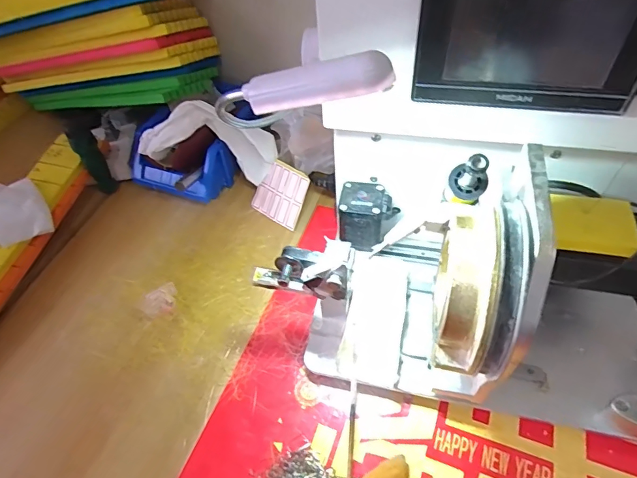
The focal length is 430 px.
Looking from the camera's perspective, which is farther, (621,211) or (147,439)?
(147,439)

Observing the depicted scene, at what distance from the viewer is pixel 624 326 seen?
0.421 metres

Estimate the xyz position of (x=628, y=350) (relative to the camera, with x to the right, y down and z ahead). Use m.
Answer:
(0.283, 0.102, 0.404)

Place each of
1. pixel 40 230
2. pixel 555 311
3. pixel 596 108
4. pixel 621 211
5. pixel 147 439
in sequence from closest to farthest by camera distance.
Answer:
pixel 596 108 → pixel 621 211 → pixel 147 439 → pixel 555 311 → pixel 40 230

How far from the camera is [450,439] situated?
0.378 metres

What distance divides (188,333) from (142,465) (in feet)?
0.420

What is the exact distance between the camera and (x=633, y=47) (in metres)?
0.257

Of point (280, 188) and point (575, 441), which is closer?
point (575, 441)

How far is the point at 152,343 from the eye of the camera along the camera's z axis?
0.449 metres

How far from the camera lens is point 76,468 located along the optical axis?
38.2 centimetres

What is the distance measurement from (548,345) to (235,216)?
0.377m

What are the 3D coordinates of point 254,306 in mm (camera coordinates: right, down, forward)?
(-71, 74, 473)

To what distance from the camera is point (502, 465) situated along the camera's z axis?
0.364m

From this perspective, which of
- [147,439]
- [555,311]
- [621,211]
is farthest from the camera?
[555,311]

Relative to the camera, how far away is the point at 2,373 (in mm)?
448

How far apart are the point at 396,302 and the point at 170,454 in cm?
25.2

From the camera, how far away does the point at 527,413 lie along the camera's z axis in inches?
15.22

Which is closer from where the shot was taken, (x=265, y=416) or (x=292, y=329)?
(x=265, y=416)

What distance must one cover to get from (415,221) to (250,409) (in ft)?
0.775

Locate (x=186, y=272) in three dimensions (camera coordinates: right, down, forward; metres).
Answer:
(-0.154, 0.039, 0.498)

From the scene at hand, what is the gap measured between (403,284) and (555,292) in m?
0.157

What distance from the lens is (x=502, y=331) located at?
25.2 centimetres

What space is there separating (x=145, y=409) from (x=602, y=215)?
0.436 metres
